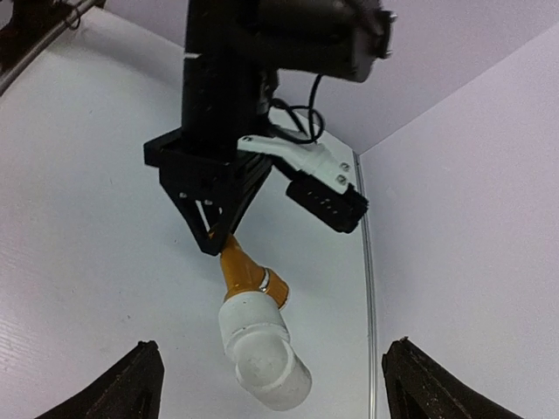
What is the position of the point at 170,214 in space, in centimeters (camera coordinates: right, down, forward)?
(-13.6, 0.6, 38.5)

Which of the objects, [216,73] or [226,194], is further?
[226,194]

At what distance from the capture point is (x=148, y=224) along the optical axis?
0.36 m

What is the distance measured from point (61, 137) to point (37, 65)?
0.15 m

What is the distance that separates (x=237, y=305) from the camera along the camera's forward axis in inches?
6.61

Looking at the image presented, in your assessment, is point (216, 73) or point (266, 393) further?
point (216, 73)

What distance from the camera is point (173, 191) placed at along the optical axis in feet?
0.69

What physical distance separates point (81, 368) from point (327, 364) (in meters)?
0.36

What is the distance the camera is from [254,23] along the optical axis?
0.14 m

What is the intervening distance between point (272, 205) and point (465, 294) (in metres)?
0.38

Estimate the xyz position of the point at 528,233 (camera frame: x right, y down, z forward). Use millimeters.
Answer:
(421, 39, 371)

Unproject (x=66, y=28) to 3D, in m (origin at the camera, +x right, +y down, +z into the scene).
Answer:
(-0.367, -0.323, 0.379)

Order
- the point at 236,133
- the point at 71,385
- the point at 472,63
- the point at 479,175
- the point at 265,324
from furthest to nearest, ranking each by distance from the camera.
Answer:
the point at 472,63
the point at 479,175
the point at 71,385
the point at 236,133
the point at 265,324

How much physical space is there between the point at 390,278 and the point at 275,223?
0.939 feet

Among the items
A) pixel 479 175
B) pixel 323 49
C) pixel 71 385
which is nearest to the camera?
pixel 323 49

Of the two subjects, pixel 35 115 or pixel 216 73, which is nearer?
pixel 216 73

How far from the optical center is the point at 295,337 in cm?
42.1

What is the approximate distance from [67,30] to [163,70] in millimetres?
204

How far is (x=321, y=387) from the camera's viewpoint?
0.41 metres

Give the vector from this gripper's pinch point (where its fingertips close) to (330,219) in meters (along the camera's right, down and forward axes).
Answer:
(0.035, -0.045, 0.101)

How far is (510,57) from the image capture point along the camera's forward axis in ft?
1.55

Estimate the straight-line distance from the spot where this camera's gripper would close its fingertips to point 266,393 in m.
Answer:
0.06

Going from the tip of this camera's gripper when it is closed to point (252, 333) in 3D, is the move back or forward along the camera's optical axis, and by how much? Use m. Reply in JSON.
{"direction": "forward", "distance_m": 0.053}

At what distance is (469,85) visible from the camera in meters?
0.56

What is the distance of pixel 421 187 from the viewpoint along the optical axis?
1.972 feet

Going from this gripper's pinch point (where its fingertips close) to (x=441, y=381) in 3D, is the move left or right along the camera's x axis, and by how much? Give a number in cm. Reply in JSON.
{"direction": "right", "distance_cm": 4.4}

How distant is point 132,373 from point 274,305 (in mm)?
114
